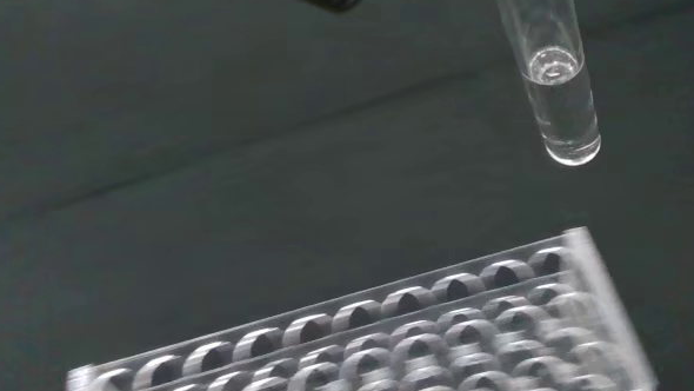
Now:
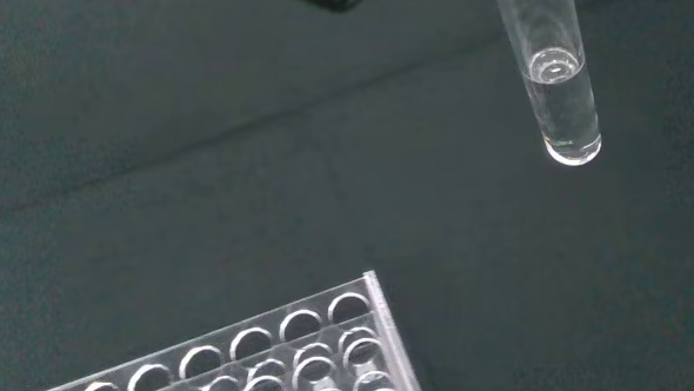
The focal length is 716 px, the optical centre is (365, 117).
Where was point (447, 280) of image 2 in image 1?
[640, 248]
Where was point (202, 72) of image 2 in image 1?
[371, 35]
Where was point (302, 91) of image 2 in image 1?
[473, 55]
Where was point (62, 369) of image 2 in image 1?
[259, 305]
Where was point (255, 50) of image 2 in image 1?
[422, 14]
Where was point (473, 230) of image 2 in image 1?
[665, 199]
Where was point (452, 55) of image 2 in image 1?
[630, 24]
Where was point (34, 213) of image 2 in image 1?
[221, 161]
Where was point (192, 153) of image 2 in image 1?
[366, 112]
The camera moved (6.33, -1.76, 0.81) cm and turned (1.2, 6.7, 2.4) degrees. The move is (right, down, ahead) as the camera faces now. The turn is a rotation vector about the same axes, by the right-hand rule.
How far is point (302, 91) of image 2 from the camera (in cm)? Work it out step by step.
Same point in image 1: (473, 55)
Lens distortion: small
Without the rotation = (473, 55) rotated by (-1.2, -6.7, -2.4) degrees = (386, 68)
Parallax in x = 386 - 302 = 84 px
Pixels from centre = 386 - 365 = 21 px
Depth = (focal length * move right - pixels from centre * move ahead) / parallax = (716 * 6.33 - 21 * 0.81) / 84 = (4532.28 - 17.01) / 84 = 4515.27 / 84 = 53.8 cm
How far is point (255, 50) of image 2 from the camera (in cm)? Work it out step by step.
Same point in image 1: (422, 14)
Lens distortion: small
Without the rotation = (422, 14) rotated by (-1.2, -6.7, -2.4) degrees = (334, 29)
Parallax in x = 334 - 255 = 79 px
Pixels from centre = 334 - 365 = -31 px
Depth = (focal length * move right - pixels from centre * move ahead) / parallax = (716 * 6.33 - (-31) * 0.81) / 79 = (4532.28 - (-25.11)) / 79 = 4557.39 / 79 = 57.7 cm
